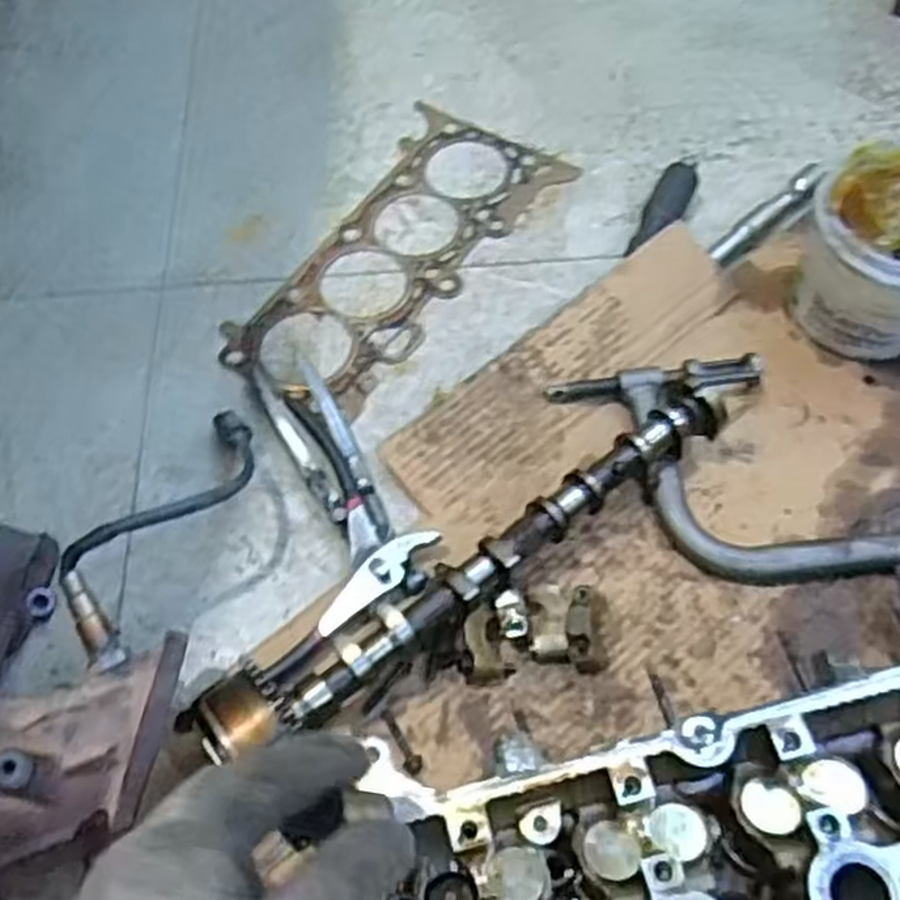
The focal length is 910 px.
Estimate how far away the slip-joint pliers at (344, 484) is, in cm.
62.9
